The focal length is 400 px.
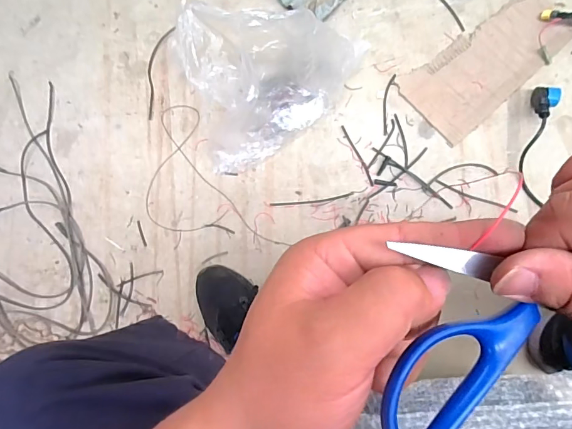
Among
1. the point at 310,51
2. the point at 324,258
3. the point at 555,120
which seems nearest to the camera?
the point at 324,258

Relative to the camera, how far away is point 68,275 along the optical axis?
806 millimetres

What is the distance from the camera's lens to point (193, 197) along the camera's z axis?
0.771 m

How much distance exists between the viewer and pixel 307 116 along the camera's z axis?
0.715 meters

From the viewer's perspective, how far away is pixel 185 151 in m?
0.781

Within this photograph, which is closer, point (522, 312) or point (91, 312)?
point (522, 312)

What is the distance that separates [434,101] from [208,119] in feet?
1.369

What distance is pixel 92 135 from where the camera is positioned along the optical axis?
817mm

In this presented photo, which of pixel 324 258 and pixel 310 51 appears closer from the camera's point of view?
pixel 324 258

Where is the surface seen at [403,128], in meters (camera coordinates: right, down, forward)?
(0.211, -0.155, 0.712)

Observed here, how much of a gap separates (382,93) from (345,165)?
0.149 metres

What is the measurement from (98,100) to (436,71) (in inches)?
25.91

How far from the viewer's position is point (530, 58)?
682mm

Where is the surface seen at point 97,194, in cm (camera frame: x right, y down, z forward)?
(-37.1, -4.1, 80.9)

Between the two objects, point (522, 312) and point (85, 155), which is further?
point (85, 155)

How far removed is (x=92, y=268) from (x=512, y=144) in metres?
0.801

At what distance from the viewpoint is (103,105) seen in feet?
2.691

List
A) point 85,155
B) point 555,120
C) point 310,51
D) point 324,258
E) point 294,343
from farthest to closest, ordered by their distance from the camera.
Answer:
point 85,155, point 555,120, point 310,51, point 324,258, point 294,343

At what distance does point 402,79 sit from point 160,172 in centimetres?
48.7

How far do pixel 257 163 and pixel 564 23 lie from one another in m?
0.592

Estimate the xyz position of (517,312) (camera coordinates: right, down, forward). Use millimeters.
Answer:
(86, 36, 148)

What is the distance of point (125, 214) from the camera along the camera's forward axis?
0.788 m

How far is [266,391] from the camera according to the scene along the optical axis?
5.53 inches
